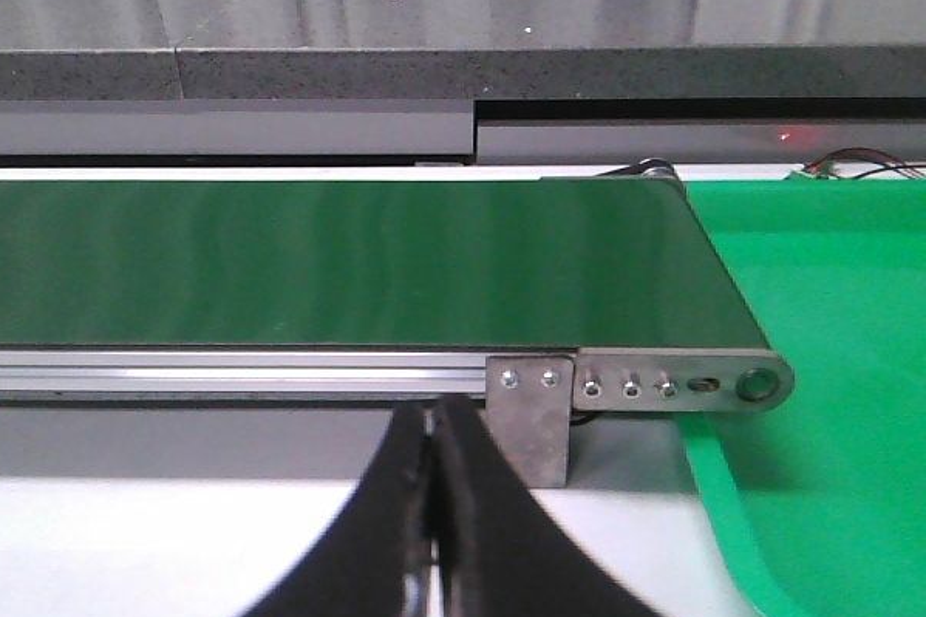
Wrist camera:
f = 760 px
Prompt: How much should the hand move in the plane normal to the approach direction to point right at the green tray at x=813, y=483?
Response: You'd move 15.6 cm to the right and 13.1 cm down.

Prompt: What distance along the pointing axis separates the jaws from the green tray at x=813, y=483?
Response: About 16.7 cm, forward only.

